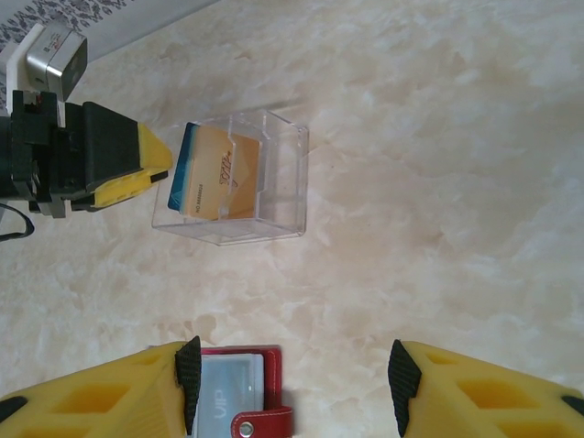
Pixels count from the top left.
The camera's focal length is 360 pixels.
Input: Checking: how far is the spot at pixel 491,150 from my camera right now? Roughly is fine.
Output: ~10 in.
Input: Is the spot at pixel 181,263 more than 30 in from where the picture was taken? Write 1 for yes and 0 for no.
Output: 0
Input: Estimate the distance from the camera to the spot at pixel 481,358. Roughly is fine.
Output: ~9 in.
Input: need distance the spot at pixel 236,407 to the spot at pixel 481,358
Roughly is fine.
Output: ~7 in.
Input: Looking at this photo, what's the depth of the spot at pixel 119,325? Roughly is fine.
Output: ~15 in.
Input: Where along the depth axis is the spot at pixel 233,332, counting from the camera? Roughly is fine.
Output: ~12 in.
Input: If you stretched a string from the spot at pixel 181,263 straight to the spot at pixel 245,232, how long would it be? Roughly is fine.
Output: ~4 in.
